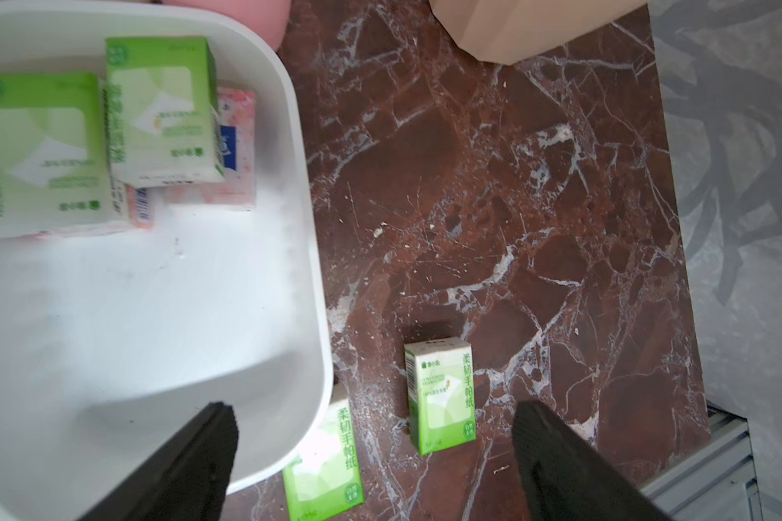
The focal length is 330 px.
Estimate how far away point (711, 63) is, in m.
0.427
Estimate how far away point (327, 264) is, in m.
0.265
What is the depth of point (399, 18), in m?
0.298
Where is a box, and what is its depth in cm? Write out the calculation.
Location: (439, 366)
Opposite edges: (408, 398), (473, 394)
Size in pixels = √((473 - 408)² + (398 - 394)²) = 65 px
Actual size ≈ 5.4 cm
Distance = focal length · actual size / size in pixels = 330 · 5.4 / 65 = 27.4 cm
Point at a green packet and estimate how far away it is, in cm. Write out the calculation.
Location: (38, 114)
Opposite edges: (41, 73), (56, 232)
Size in pixels = √((56 - 41)² + (232 - 73)²) = 160 px
Actual size ≈ 7.3 cm
Distance = focal length · actual size / size in pixels = 330 · 7.3 / 160 = 15.1 cm
